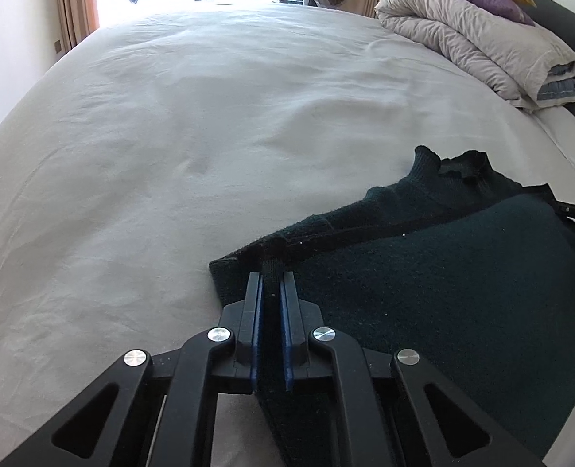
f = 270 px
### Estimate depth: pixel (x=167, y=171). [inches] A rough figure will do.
The camera is 8in from pixel (x=167, y=171).

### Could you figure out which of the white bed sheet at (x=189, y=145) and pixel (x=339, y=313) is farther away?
Probably the white bed sheet at (x=189, y=145).

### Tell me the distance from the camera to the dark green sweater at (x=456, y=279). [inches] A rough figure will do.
Looks like 6in.

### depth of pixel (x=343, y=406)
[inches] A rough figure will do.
About 2in.

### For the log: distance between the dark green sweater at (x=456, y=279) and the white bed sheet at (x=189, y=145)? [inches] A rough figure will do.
roughly 9in

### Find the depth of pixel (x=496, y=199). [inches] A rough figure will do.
Around 9in.

